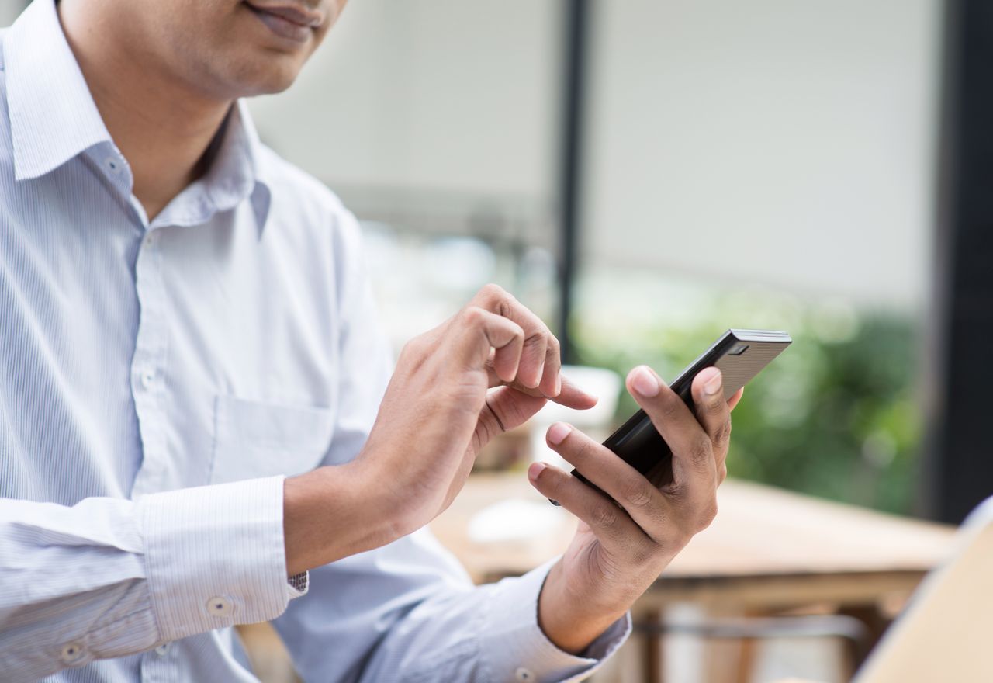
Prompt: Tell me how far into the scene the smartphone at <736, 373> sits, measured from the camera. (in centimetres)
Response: It's 72 centimetres away.

